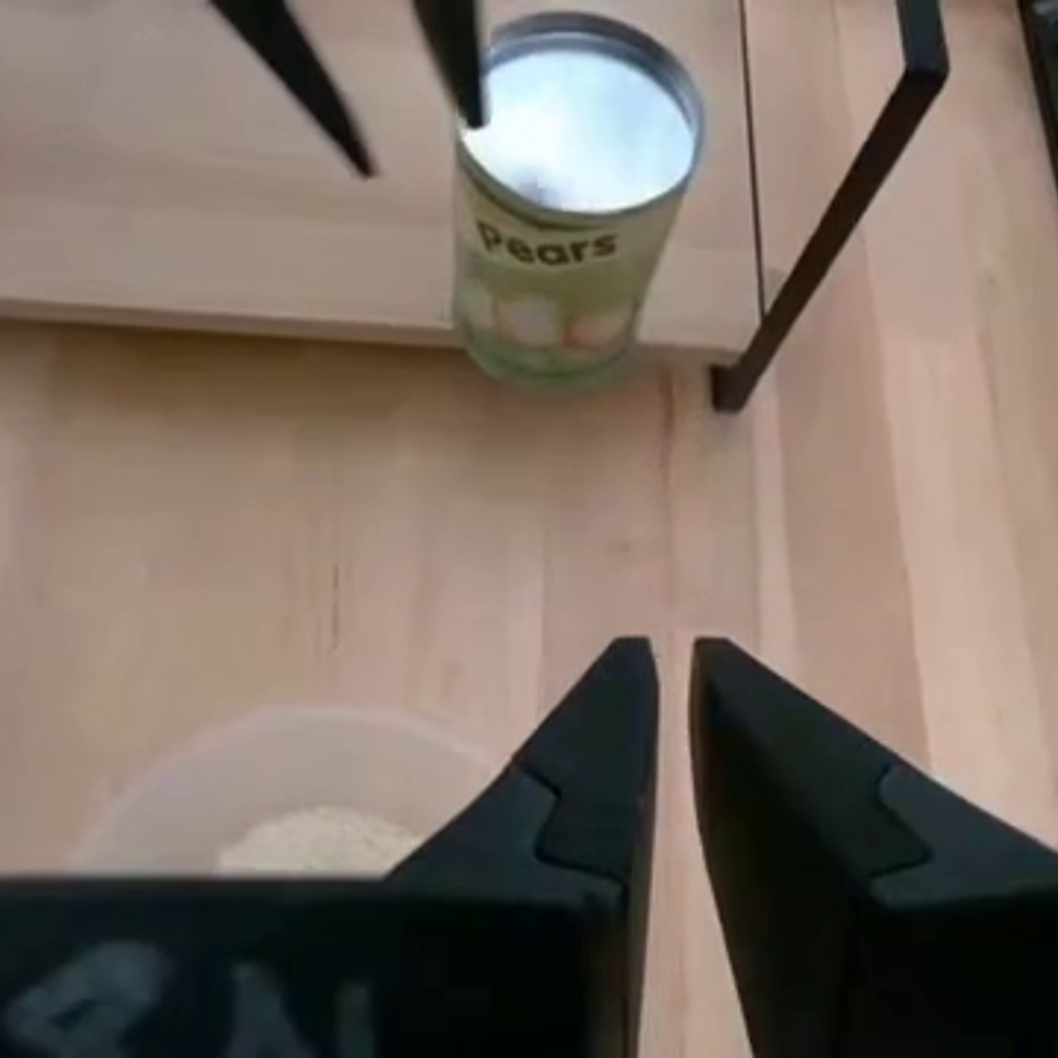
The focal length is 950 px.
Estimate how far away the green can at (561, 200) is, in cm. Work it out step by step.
Physical size ≈ 6.0 cm
Opposite edges: (459, 166), (668, 236)
Size in the image = √((668 - 459)² + (236 - 166)²) = 220 px
Distance from the camera = focal length × physical size / size in the image = 950 × 6.0 / 220 = 25.9 cm
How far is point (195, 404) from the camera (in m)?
0.358
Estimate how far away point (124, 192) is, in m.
0.335
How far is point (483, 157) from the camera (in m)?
0.245
